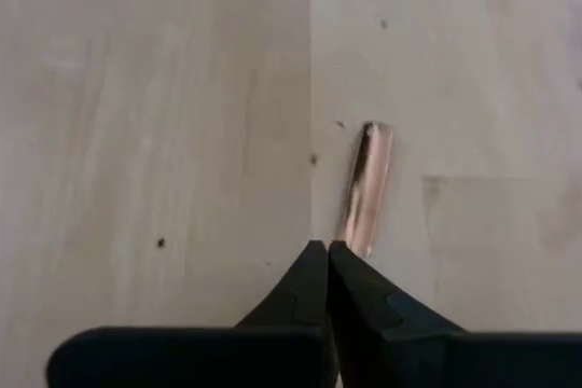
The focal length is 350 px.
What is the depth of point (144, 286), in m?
0.124
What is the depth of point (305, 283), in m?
0.075
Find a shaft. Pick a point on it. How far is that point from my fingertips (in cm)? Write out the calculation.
Where the fingertips would meet: at (325, 255), depth ≈ 10.9 cm
Shaft: at (355, 233), depth ≈ 13.4 cm
Ahead = object depth - fingertip depth = 13.4 - 10.9 = 2.5 cm
Right of the fingertips ≈ 1.4 cm
Down from the fingertips ≈ -0.4 cm
Straight-line distance = √(ahead² + right² + down²) = √(2.5² + 1.4² + (-0.4)²) = 2.9 cm
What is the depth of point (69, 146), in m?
0.141
